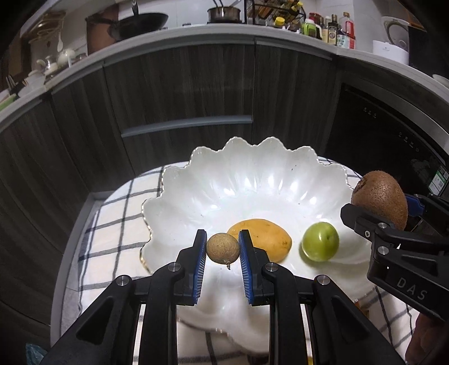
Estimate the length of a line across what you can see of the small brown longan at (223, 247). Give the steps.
Real size ≈ 2.1 cm
Endpoints: (216, 262), (230, 234)
Size in pixels = √((230 - 216)² + (262 - 234)²) = 31 px
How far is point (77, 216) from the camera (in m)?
0.72
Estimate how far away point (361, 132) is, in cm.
49.0
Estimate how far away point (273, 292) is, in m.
0.06
